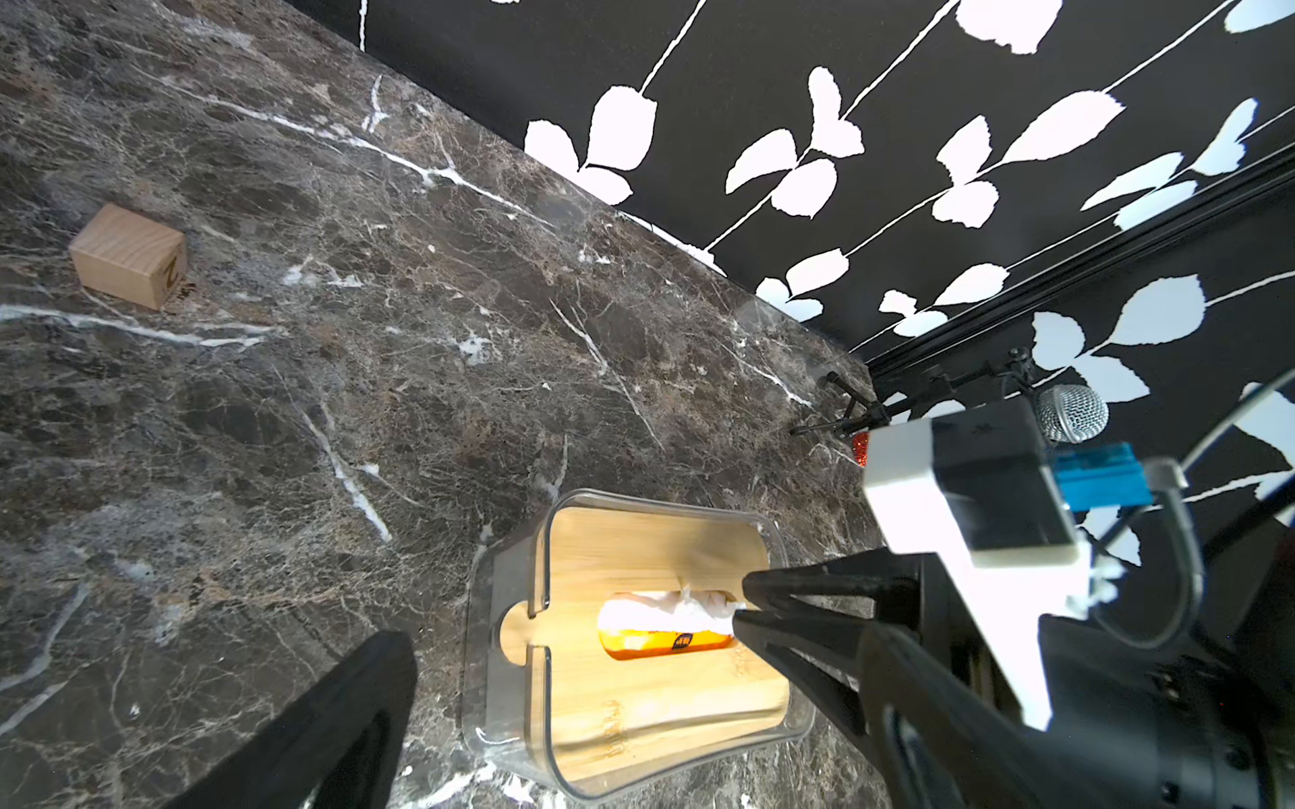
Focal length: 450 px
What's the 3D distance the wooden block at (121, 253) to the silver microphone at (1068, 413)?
About 669 mm.

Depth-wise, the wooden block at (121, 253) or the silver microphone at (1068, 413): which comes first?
The wooden block.

